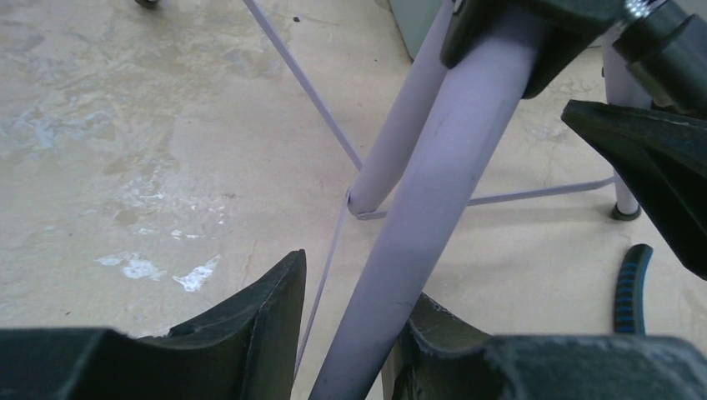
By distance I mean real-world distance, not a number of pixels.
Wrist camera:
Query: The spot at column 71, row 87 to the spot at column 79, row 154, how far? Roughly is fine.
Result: 55 millimeters
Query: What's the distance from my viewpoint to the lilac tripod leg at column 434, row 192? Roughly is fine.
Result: 77 millimeters
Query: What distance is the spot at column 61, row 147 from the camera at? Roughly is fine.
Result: 244 millimeters
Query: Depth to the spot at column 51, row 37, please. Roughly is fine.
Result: 267 millimeters
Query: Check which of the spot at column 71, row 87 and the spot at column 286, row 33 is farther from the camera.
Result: The spot at column 286, row 33
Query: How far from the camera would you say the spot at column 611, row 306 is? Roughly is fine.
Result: 287 millimeters
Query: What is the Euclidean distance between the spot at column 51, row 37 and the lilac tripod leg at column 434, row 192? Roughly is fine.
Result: 334 millimeters
